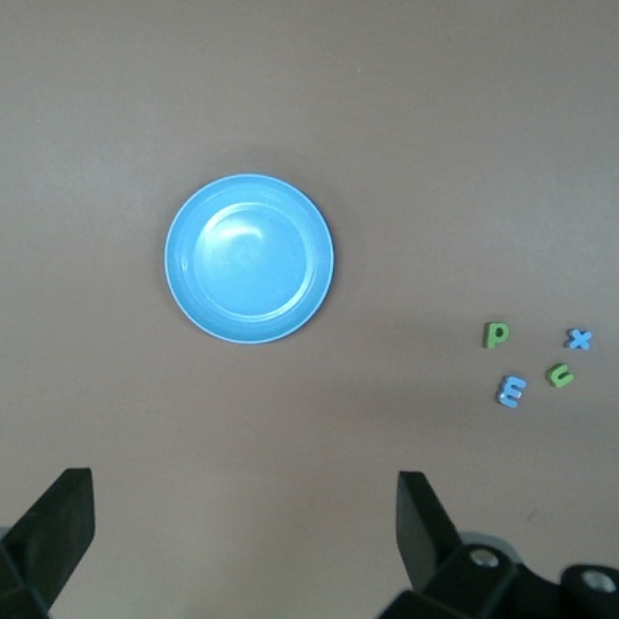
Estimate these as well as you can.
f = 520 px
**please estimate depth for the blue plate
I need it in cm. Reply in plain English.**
Looking through the camera, the blue plate is about 62 cm away.

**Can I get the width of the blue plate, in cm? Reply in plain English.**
The physical width of the blue plate comes out to 20 cm.

